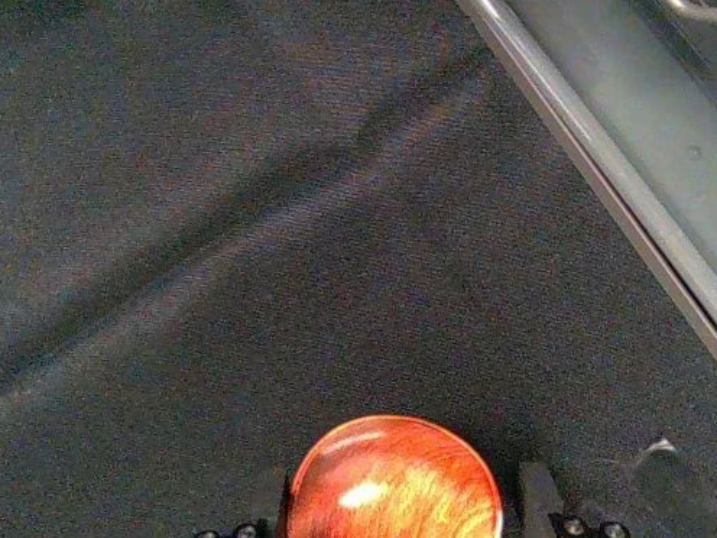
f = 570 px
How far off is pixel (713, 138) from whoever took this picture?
0.19 metres
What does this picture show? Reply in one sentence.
A glossy, rounded red-orange object with a wood-like grain sits between dark gripper fingers over black fabric, with a grey metallic edge at the upper right.
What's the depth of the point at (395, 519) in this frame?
0.16 metres
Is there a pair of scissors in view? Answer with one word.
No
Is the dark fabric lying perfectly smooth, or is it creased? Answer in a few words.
Creased, with a long diagonal fold
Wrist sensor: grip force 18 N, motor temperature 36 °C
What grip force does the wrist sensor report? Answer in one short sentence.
The grip force is 18 N.
